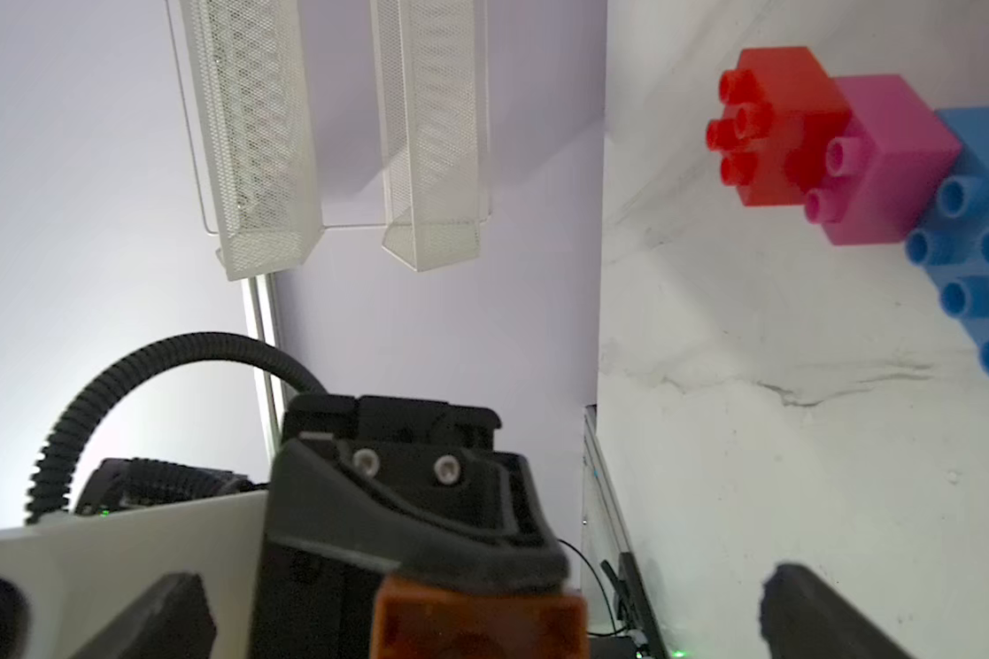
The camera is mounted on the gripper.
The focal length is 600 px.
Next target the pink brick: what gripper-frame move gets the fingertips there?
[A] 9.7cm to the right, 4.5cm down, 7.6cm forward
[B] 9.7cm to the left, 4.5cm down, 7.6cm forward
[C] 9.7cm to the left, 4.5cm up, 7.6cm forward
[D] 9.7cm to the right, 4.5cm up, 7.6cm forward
[D] 9.7cm to the right, 4.5cm up, 7.6cm forward
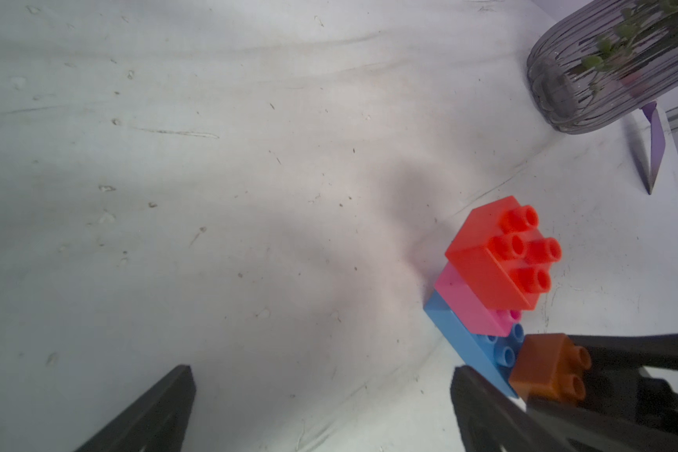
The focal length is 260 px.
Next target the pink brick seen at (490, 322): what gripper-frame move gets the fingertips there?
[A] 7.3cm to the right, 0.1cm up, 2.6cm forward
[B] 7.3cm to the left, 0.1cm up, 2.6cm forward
[A] 7.3cm to the right, 0.1cm up, 2.6cm forward
